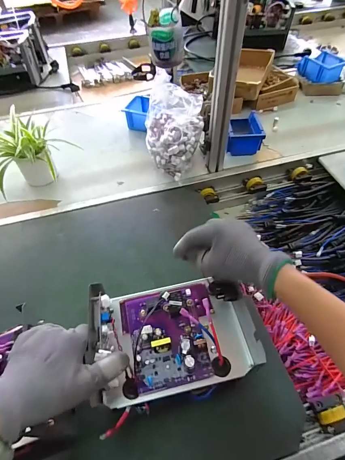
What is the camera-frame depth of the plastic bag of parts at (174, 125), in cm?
76.8
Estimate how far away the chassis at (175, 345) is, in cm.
38.7
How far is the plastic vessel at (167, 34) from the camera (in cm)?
50.2
